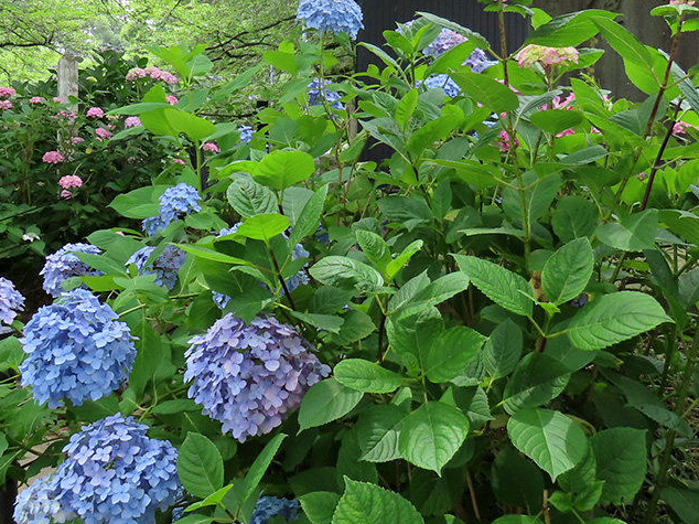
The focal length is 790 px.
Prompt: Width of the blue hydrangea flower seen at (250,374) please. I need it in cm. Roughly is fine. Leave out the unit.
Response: 15

